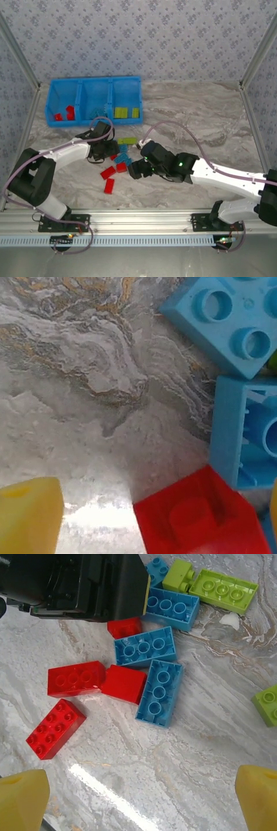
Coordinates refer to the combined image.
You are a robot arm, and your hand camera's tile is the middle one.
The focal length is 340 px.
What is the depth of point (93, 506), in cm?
11.3
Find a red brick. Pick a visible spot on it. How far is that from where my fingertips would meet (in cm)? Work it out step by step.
Where the fingertips would meet: pixel (165, 496), depth ≈ 9.3 cm
Red brick: pixel (196, 527), depth ≈ 9.3 cm
Ahead = object depth - fingertip depth = 9.3 - 9.3 = 0.0 cm
Right of the fingertips ≈ 0.9 cm
Down from the fingertips ≈ 0.9 cm
Total distance = √(ahead² + right² + down²) = √(0.0² + 0.9² + 0.9²) = 1.3 cm
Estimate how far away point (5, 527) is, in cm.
6.4
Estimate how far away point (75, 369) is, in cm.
10.6
